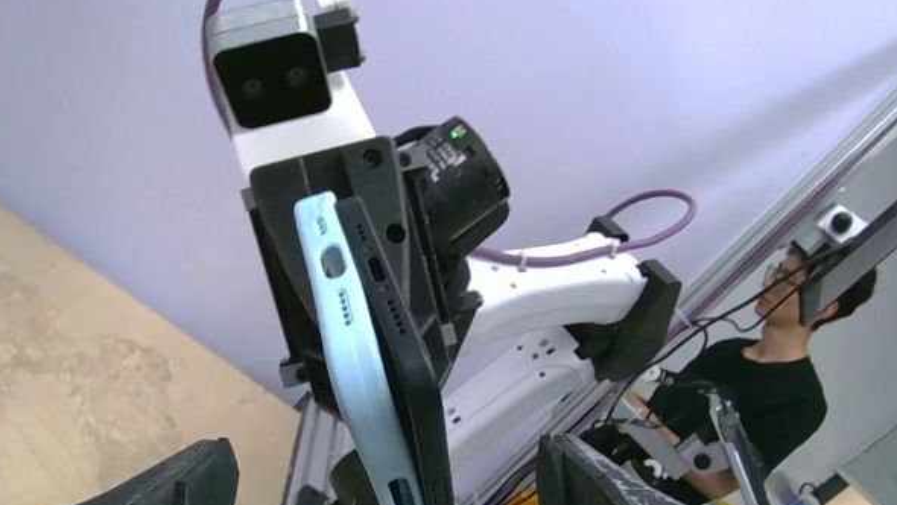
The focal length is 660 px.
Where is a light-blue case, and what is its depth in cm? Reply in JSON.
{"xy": [347, 326], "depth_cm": 17.2}
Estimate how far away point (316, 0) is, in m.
0.255
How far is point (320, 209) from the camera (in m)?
0.182
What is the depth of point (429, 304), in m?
0.276
